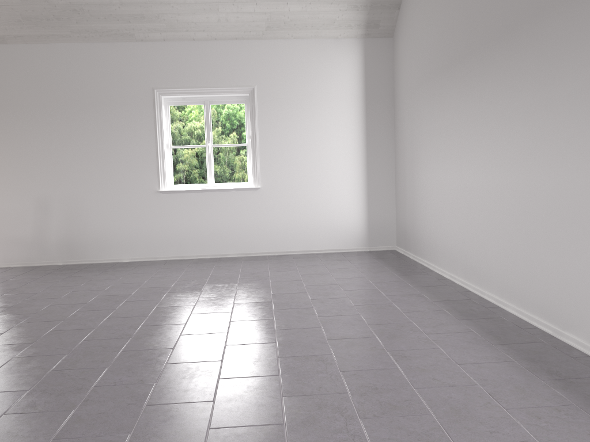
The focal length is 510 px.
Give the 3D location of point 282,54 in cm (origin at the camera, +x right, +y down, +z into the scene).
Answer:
(-16, -202, 621)

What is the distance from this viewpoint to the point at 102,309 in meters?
4.00

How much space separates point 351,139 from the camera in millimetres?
6362

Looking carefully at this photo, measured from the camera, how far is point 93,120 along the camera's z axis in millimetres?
6127

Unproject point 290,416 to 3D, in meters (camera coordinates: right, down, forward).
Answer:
(-0.02, 0.81, 2.12)

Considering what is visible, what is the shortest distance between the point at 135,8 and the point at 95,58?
828mm

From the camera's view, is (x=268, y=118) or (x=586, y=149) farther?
(x=268, y=118)

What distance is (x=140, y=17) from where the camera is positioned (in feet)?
19.0

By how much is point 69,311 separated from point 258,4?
12.6 feet

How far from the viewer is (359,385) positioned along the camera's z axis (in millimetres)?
2395

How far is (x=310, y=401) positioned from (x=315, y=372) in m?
0.33

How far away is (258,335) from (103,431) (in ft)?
4.23

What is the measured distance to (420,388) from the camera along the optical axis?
2.35m

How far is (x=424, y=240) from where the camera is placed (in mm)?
5385

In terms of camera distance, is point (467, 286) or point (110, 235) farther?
point (110, 235)

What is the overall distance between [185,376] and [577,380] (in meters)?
1.87

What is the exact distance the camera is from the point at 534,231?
320 centimetres

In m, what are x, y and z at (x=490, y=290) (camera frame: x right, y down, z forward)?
(1.48, 0.53, 3.86)

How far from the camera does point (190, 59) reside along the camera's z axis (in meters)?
6.14

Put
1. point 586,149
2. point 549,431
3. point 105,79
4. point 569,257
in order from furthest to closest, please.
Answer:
point 105,79 > point 569,257 > point 586,149 > point 549,431

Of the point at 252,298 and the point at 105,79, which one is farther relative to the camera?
the point at 105,79

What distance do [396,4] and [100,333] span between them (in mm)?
4769

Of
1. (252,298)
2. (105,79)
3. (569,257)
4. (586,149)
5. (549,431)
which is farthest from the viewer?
(105,79)
